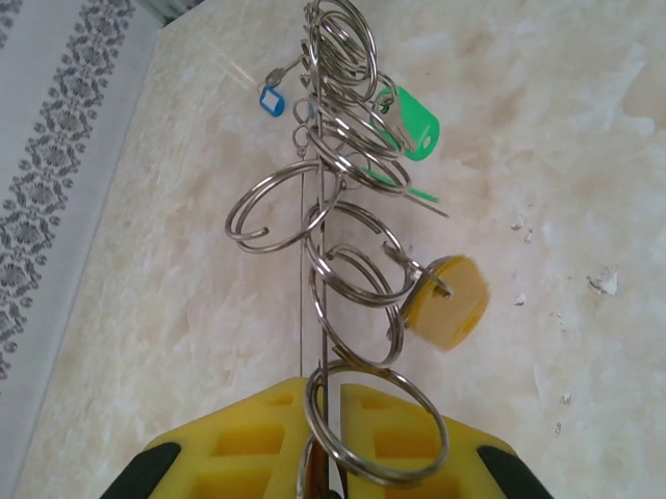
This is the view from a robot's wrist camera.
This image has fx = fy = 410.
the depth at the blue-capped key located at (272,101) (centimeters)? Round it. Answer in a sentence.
The distance between the lens and the blue-capped key located at (272,101) is 43 centimeters.
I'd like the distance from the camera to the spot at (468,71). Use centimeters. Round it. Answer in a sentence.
The spot at (468,71) sits 30 centimeters from the camera.
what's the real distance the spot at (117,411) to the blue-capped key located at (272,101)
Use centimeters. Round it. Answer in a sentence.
The 3D distance between the spot at (117,411) and the blue-capped key located at (272,101) comes to 36 centimeters.
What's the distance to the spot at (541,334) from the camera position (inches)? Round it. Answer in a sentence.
In camera coordinates, the spot at (541,334) has a depth of 9 inches.
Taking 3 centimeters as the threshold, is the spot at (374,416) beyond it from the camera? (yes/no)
yes
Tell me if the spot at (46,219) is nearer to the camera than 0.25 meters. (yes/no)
no
